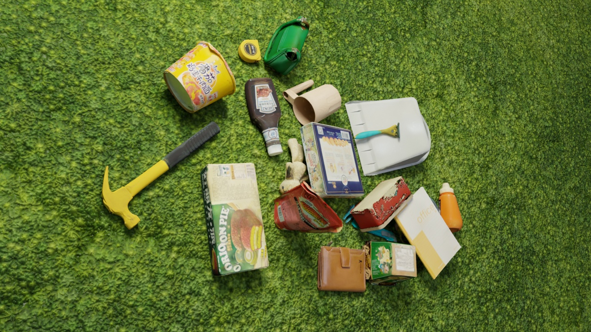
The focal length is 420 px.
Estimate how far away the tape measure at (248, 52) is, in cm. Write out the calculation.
Edges: (249, 39), (249, 62)
True span ≈ 6.0 cm
Span in the image = 62 − 39 = 23 px
Depth = focal length × true span ÷ span in the image = 420 × 6.0 ÷ 23 = 109.6 cm
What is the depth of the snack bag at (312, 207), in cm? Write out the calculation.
Edges: (274, 219), (341, 219)
True span ≈ 14.9 cm
Span in the image = 341 − 274 = 67 px
Depth = focal length × true span ÷ span in the image = 420 × 14.9 ÷ 67 = 93.4 cm
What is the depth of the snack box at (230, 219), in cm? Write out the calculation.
Edges: (227, 164), (241, 271)
True span ≈ 24.1 cm
Span in the image = √((241 − 227)² + (271 − 164)²) = 108 px
Depth = focal length × true span ÷ span in the image = 420 × 24.1 ÷ 108 = 93.7 cm
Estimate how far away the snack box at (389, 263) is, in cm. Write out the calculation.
Edges: (365, 263), (416, 263)
True span ≈ 13.0 cm
Span in the image = 416 − 365 = 51 px
Depth = focal length × true span ÷ span in the image = 420 × 13.0 ÷ 51 = 107.1 cm
